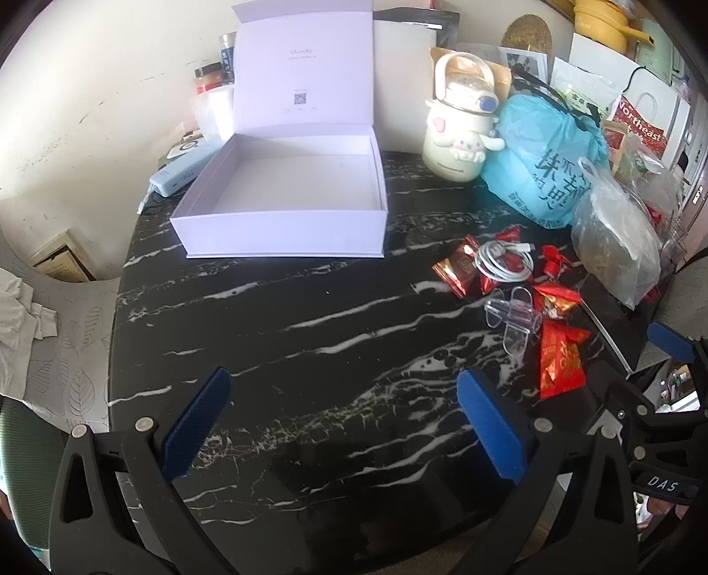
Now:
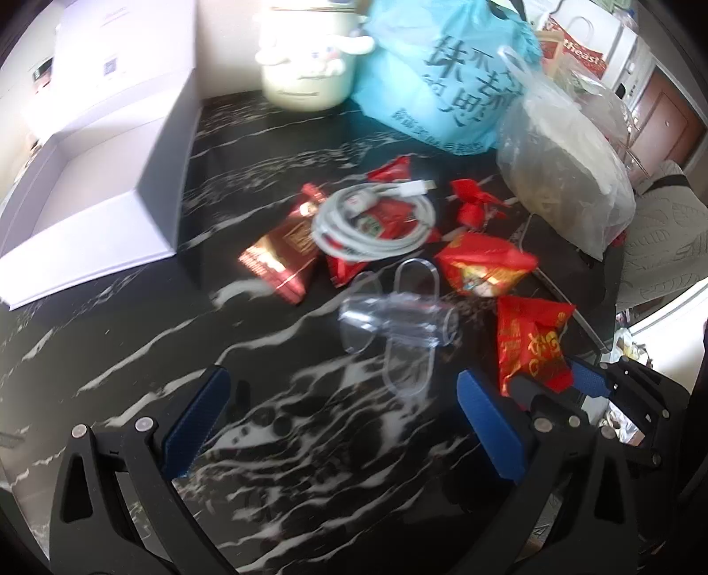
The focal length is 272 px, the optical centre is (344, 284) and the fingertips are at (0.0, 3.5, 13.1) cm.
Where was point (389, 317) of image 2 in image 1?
[509, 312]
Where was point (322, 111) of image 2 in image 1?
[461, 183]
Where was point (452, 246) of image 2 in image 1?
[540, 284]
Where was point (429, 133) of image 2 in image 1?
[530, 212]
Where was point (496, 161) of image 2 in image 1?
[570, 234]
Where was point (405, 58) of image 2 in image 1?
[523, 159]
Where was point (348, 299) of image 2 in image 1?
[489, 299]
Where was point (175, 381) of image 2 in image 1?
[385, 329]
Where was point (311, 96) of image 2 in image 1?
[458, 172]
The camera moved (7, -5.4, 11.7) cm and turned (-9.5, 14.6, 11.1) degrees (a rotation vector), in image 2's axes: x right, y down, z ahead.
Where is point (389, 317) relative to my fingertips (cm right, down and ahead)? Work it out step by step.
In image 1: (509, 312)
Lens distortion: noticeable, but triangulation still works here
Corrected for the turn = (509, 312) rotated by (9.5, -14.6, -11.1) degrees = (424, 244)
Disparity in y = 244 - 317 = -73 px
Pixels from centre = 244 - 284 = -40 px
Depth = (focal length · move down - pixels from centre · move ahead) / disparity = (272 · (-5.4) - (-40) · 11.7) / (-73) = (-1468.8 - (-468)) / (-73) = -1000.8 / (-73) = 13.7 cm
Right of the camera = (x - centre x) · depth / focal length = (389 - 344) · 13.7 / 272 = 2.3 cm
Down from the camera = (y - centre y) · depth / focal length = (317 - 284) · 13.7 / 272 = 1.7 cm
Offset = (right, down, depth) - fingertips = (2.3, 1.7, 13.7) - (0.0, 3.5, 13.1) = (2.3, -1.8, 0.6) cm
Would closing now pinch that exact spot? maybe
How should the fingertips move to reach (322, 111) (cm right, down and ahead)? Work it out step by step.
In image 1: (461, 183)
Lens distortion: too large to triangulate
Depth by eye ≈ 25.1 cm
Right of the camera ≈ -2.4 cm
Down from the camera ≈ -18.7 cm
Offset = (right, down, depth) - fingertips = (-2.4, -18.7, 25.1) - (0.0, 3.5, 13.1) = (-2.4, -22.2, 12.0) cm
Would closing now pinch that exact spot? no
